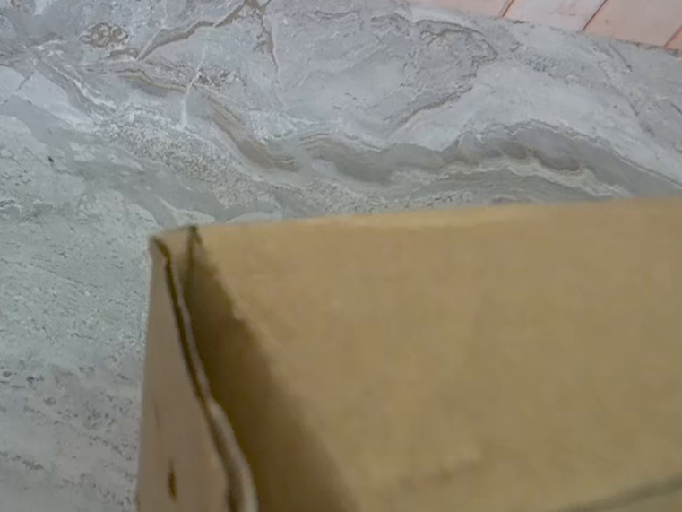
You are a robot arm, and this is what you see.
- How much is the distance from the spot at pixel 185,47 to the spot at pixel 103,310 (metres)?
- 0.156m.
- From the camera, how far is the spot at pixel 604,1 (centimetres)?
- 48.1cm.
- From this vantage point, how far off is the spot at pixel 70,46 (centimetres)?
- 27.8cm.
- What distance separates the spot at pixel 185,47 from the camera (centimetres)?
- 31.2cm.
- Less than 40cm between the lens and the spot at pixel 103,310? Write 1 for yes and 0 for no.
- 1
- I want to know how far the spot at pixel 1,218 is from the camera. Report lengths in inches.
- 8.4in.
